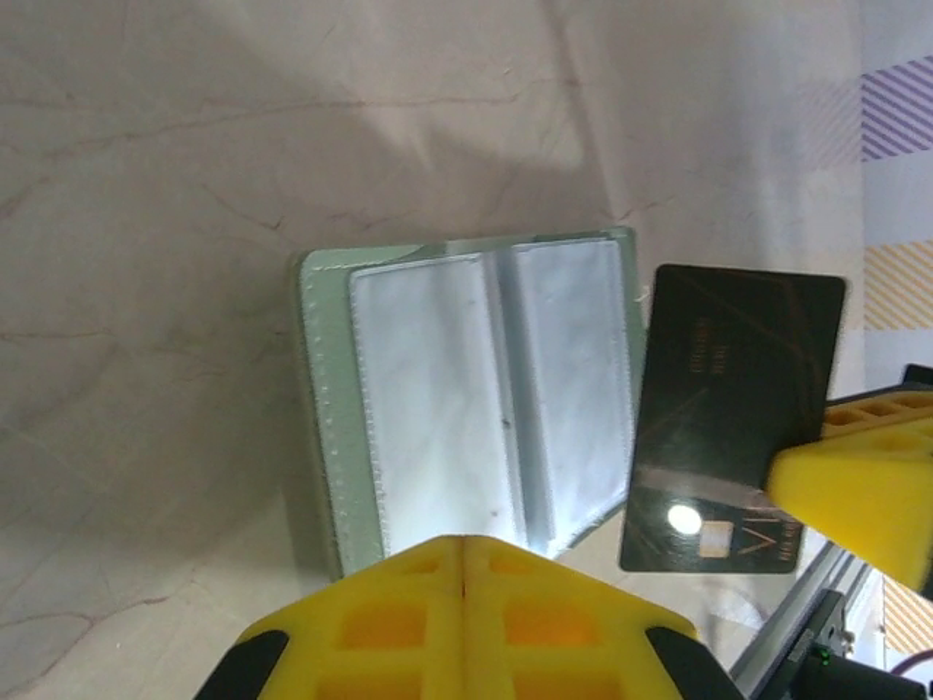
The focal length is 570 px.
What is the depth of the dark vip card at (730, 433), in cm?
16.2
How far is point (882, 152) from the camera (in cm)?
58.9
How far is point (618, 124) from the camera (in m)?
0.222
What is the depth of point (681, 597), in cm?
26.7
